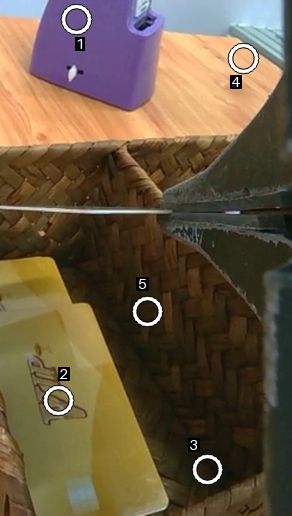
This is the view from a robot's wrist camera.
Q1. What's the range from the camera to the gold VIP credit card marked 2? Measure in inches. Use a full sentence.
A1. The camera sees the gold VIP credit card marked 2 at a depth of 7 inches.

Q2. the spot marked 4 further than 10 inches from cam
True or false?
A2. true

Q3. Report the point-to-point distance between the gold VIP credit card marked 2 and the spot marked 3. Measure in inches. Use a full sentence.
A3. distance from the gold VIP credit card marked 2 to the spot marked 3 is roughly 3 inches

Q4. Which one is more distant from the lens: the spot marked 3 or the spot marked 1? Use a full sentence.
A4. Of the spot marked 3 and the spot marked 1, the camera is farther from the spot marked 1.

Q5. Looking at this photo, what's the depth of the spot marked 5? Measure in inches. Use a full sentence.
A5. The spot marked 5 has a depth from the camera of 9 inches.

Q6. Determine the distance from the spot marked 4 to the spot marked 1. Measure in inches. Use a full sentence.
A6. From the spot marked 4 to the spot marked 1 it is 12 inches.

